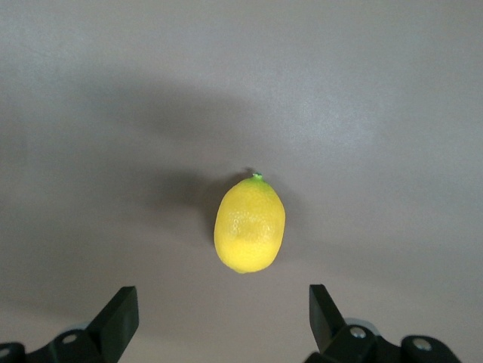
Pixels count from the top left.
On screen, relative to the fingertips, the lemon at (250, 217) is higher.
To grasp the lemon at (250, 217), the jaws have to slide right.
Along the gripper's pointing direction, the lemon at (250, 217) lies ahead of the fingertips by 8.1 cm.
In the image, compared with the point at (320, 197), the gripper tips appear lower.
